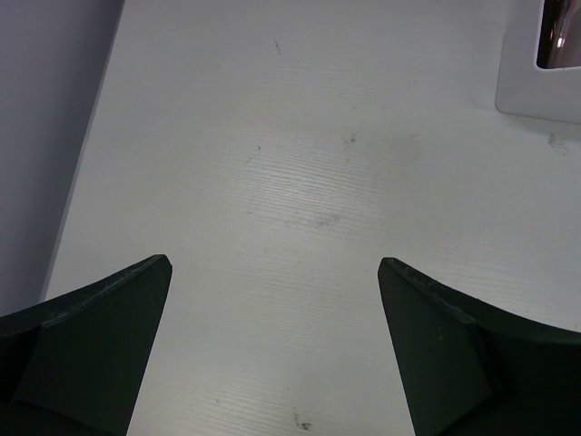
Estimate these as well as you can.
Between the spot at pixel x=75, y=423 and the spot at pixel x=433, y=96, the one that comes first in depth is the spot at pixel x=75, y=423.
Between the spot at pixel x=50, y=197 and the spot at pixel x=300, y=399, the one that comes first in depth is the spot at pixel x=300, y=399.
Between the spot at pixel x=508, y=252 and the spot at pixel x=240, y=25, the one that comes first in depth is the spot at pixel x=508, y=252.
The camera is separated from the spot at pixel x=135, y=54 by 40 centimetres.
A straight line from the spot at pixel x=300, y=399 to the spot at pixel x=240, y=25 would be 39 centimetres long.
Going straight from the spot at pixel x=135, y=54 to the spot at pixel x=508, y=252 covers 44 centimetres.
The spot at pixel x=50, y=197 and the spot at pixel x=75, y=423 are 38 centimetres apart.
